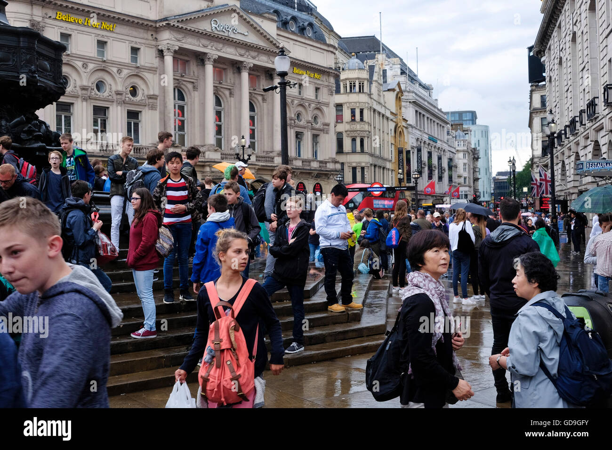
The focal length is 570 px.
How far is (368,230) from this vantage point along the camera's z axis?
1616cm

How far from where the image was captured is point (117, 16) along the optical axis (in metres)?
39.1

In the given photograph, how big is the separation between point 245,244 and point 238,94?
46891 mm

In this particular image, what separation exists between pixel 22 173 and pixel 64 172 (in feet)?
3.43

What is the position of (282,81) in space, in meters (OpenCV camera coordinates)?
(-0.49, -2.97, 11.72)

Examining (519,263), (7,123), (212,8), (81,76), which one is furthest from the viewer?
(212,8)

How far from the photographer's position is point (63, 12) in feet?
120

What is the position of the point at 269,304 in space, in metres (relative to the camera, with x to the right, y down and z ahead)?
(-0.26, 0.57, 4.05)

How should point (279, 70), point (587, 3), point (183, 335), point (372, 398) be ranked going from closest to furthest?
point (372, 398) → point (183, 335) → point (279, 70) → point (587, 3)

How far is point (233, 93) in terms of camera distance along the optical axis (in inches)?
1928

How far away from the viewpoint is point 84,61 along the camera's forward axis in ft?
123

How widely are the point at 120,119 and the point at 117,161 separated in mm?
32085

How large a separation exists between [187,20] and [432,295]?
1712 inches

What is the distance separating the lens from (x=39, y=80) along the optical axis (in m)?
10.1

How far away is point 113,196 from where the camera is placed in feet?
32.4

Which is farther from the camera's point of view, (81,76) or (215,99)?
(215,99)

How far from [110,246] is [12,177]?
1387mm

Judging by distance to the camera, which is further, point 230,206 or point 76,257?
point 230,206

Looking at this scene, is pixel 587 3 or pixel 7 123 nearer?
pixel 7 123

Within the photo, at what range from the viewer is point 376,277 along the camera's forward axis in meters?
15.9

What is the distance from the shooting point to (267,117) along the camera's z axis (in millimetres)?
52406

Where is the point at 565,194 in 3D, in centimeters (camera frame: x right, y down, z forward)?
(1979, -236, 4328)

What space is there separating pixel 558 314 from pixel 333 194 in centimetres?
531
